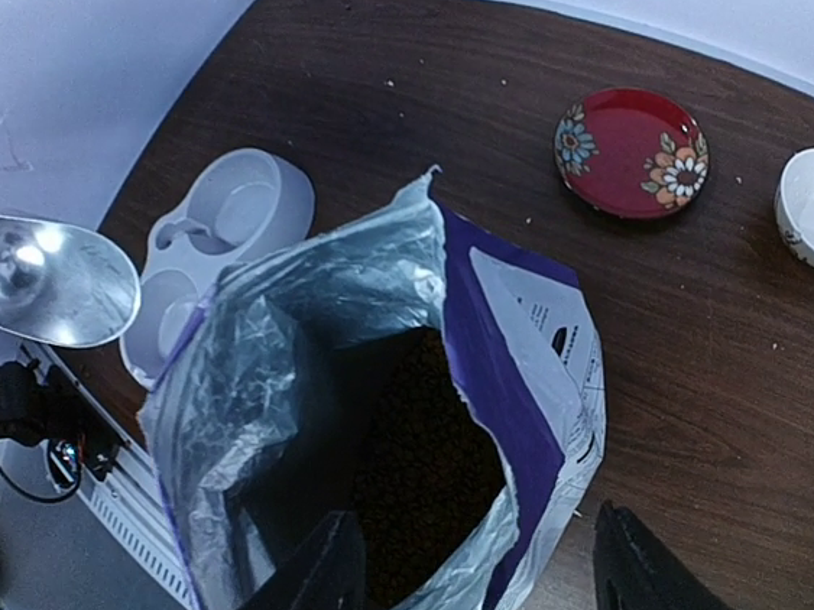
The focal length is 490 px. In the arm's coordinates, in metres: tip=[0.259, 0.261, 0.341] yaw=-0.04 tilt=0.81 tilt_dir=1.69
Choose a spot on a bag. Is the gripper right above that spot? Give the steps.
Bag: at (255, 417)
Going straight down, the gripper lands at: (540, 478)
Gap right in the image: about -0.101 m
Gap up in the image: about 0.030 m
Image right, in the arm's axes = (cos(yaw), sin(yaw)) = (cos(-0.04), sin(-0.04)) = (0.999, -0.040)
Image up, in the arm's axes = (-sin(yaw), cos(yaw)) = (0.040, 0.999)
Move = gap right * image right + gap up * image up = -0.101 * (0.999, -0.040) + 0.030 * (0.040, 0.999) = (-0.100, 0.034) m
Target = tip + move = (0.259, 0.261) + (-0.100, 0.034) = (0.159, 0.295) m
Distance to move = sqrt((-0.100)^2 + 0.034^2) = 0.106 m
Lined up (within 0.02 m)? 0.106 >= 0.02, so no
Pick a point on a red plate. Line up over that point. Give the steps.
Red plate: at (631, 153)
Going straight down, the gripper lands at: (540, 478)
Gap right in the image: about 0.112 m
Gap up in the image: about 0.301 m
Image right, in the arm's axes = (cos(yaw), sin(yaw)) = (cos(-0.04), sin(-0.04)) = (0.999, -0.040)
Image up, in the arm's axes = (-sin(yaw), cos(yaw)) = (0.040, 0.999)
Move = gap right * image right + gap up * image up = 0.112 * (0.999, -0.040) + 0.301 * (0.040, 0.999) = (0.124, 0.296) m
Target = tip + move = (0.259, 0.261) + (0.124, 0.296) = (0.383, 0.557) m
Distance to move = sqrt(0.124^2 + 0.296^2) = 0.321 m
Lined up before moving (within 0.02 m)? 0.321 >= 0.02, so no
